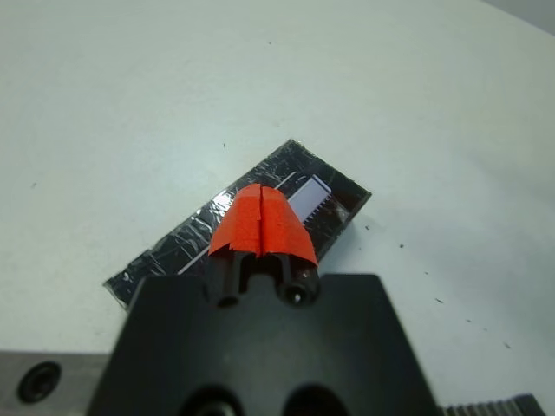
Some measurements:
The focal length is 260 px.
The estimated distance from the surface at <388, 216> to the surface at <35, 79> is 0.264 meters.
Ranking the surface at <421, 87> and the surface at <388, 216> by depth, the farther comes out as the surface at <421, 87>.
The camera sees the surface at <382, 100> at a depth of 0.227 meters.
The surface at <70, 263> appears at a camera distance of 0.124 meters.
